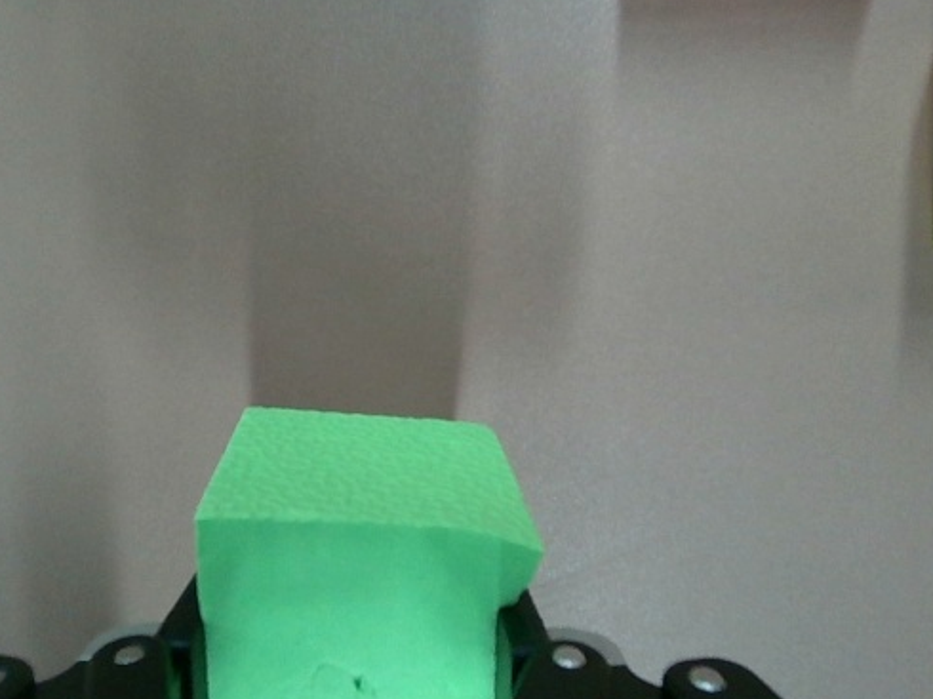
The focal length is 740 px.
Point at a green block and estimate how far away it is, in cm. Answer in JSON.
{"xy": [366, 539], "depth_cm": 12.6}
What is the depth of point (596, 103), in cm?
21.0
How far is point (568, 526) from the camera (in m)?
0.230
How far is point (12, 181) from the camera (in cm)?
22.7
